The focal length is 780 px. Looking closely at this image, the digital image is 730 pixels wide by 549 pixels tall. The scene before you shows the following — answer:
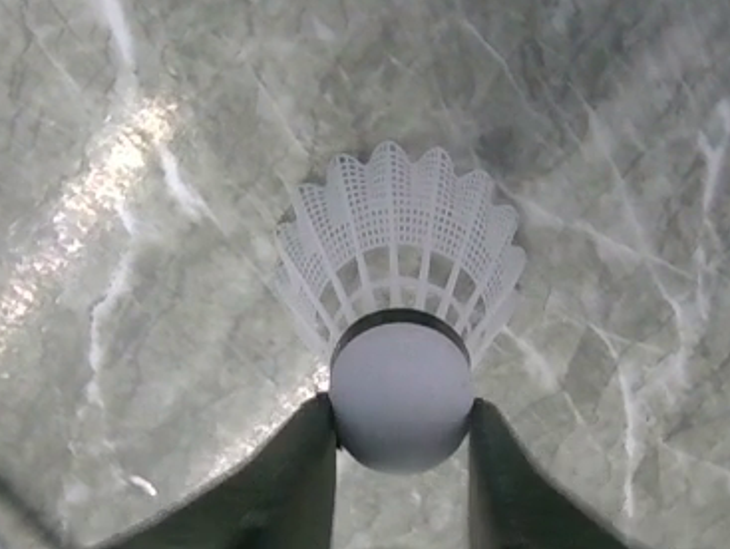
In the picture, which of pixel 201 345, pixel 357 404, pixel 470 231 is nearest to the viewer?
pixel 357 404

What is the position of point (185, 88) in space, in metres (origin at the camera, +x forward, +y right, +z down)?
(0.186, -0.041, -0.042)

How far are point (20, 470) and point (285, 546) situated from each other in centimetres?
15.6

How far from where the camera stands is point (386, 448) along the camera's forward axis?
0.461ft

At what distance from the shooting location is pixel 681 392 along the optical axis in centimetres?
21.4

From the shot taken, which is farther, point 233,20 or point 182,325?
point 182,325

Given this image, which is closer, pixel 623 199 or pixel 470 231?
pixel 470 231

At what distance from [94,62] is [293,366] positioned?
89 millimetres

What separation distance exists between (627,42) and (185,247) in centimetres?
11.7

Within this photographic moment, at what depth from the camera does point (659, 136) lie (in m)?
0.187

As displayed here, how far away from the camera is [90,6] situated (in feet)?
0.591

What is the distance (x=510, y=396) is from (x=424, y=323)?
81mm

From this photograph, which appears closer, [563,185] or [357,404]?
[357,404]

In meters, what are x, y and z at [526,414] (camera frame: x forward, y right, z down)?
(0.218, 0.046, 0.040)

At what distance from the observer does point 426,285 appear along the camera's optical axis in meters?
0.156

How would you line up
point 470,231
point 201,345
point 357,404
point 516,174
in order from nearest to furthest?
point 357,404
point 470,231
point 516,174
point 201,345

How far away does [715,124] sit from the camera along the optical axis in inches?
7.29

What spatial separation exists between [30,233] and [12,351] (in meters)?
0.035

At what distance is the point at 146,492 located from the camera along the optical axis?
231 mm

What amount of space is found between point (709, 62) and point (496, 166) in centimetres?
5.5

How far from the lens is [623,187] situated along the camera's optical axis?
0.192 metres

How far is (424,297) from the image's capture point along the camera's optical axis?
15.4cm

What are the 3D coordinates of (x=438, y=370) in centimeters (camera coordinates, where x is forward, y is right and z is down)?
(14.0, 1.3, 1.7)
